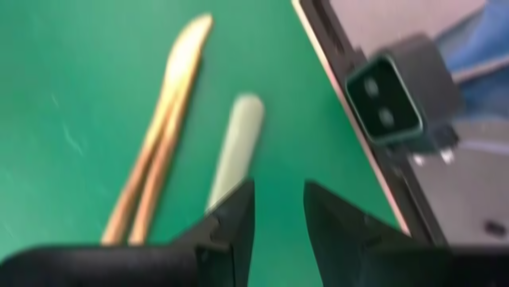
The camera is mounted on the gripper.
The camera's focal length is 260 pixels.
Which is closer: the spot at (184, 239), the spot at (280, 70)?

spot at (184, 239)

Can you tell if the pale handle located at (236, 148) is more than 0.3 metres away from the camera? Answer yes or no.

no

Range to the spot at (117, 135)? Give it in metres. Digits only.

0.156

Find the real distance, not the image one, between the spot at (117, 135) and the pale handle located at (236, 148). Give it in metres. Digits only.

0.073

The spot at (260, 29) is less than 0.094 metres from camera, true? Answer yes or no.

no

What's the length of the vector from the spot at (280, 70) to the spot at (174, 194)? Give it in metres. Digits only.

0.103

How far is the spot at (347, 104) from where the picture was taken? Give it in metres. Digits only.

0.169

